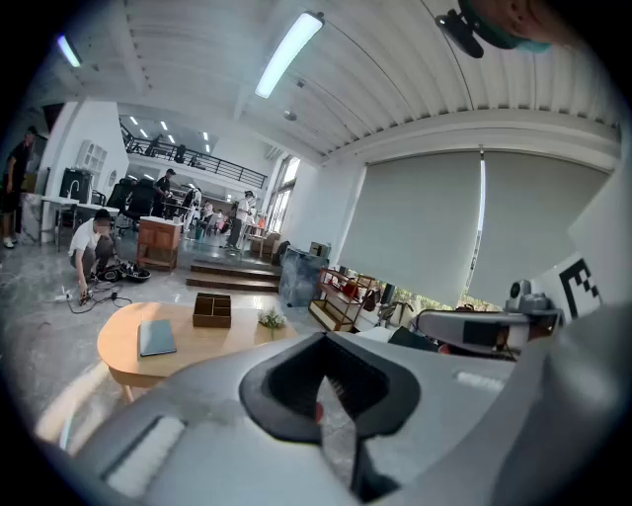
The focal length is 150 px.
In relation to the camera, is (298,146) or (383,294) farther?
(298,146)

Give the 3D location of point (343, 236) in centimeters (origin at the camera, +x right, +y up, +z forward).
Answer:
(36.9, 29.4, 226.7)

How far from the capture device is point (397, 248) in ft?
5.492

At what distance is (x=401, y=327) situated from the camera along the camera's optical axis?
3.919ft

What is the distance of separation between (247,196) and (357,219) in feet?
9.291

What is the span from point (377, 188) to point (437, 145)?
0.987 meters

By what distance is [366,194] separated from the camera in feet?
6.961

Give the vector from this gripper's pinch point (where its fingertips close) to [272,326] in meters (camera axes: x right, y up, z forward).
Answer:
(-0.275, -0.349, 0.665)

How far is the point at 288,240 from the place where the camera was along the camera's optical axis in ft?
11.334

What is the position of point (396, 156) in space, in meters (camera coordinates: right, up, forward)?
(1.102, 1.418, 1.755)

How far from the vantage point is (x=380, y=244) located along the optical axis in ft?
6.061

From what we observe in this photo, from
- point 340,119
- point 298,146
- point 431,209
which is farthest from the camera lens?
point 298,146

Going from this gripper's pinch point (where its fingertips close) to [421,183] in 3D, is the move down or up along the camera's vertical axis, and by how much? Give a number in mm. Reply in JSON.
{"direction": "up", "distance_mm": 945}

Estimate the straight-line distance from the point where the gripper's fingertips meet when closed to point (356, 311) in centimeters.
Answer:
177.4

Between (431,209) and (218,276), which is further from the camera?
(218,276)

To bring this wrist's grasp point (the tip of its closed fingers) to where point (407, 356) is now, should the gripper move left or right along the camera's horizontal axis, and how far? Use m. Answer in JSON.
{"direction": "right", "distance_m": 0.037}

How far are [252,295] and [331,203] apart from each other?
1954 mm

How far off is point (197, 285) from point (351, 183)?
2.694 metres

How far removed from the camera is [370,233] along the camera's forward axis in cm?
198.1

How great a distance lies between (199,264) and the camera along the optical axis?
1.971 metres

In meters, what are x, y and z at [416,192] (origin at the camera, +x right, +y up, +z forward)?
(1.191, 0.782, 1.559)

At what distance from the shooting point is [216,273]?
2061mm

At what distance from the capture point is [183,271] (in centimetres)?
184.4

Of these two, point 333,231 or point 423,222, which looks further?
point 333,231

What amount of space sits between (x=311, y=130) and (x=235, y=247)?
297.8cm

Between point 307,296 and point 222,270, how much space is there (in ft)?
4.616

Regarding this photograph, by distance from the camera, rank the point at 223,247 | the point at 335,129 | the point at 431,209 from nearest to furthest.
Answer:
the point at 431,209
the point at 335,129
the point at 223,247
